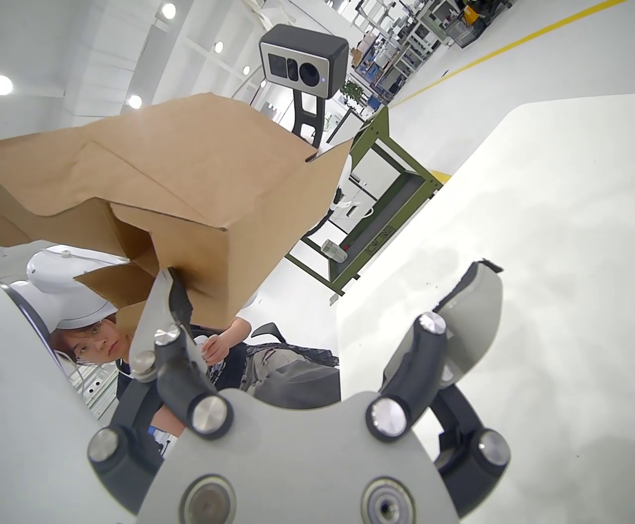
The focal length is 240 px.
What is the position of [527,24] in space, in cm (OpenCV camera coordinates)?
(200.8, -207.4, 179.0)

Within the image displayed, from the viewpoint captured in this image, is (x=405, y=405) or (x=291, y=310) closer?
(x=405, y=405)

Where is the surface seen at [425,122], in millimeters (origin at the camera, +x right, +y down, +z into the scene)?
(1437, -1579, 2719)

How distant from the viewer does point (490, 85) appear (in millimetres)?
1828

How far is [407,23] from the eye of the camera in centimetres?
417.6

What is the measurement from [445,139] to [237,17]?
5.371 meters

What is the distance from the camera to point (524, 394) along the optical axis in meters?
0.196

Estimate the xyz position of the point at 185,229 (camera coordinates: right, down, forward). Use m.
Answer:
(-0.049, -0.010, 0.097)

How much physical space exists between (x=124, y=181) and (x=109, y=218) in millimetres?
50

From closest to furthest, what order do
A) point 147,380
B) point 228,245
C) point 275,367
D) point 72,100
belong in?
1. point 147,380
2. point 228,245
3. point 275,367
4. point 72,100

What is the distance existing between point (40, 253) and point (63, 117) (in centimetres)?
470.7

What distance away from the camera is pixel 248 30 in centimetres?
502.7

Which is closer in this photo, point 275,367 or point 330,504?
point 330,504

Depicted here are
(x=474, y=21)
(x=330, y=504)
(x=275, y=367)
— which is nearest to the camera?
(x=330, y=504)

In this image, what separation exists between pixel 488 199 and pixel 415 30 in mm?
5845

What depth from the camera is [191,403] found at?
0.204ft

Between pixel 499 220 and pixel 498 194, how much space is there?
0.056m

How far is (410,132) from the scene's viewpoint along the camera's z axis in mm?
3055

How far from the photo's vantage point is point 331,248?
1.279 m

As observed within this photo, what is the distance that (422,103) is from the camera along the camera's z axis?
3.299 meters

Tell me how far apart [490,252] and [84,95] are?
522.3cm

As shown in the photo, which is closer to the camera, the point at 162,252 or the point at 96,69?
the point at 162,252

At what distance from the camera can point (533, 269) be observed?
0.249 metres
